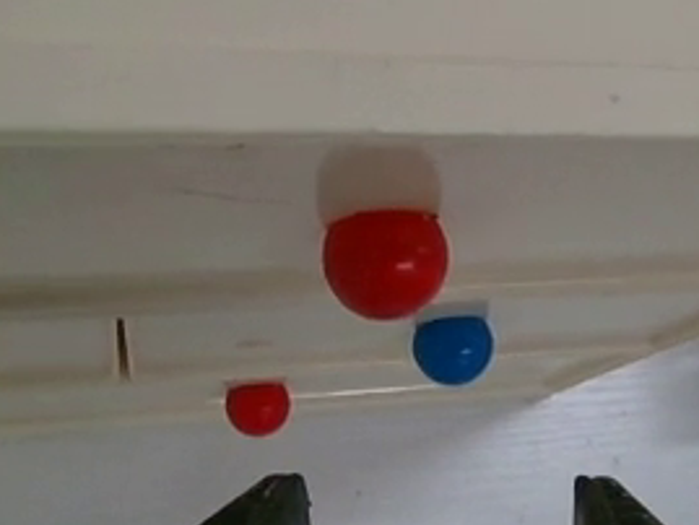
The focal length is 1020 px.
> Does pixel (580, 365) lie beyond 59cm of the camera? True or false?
False
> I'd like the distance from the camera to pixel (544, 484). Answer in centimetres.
36cm
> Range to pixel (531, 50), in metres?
0.13m
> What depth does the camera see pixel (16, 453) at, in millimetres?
328mm
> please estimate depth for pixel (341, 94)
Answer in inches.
5in
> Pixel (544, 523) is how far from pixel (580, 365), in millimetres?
73mm
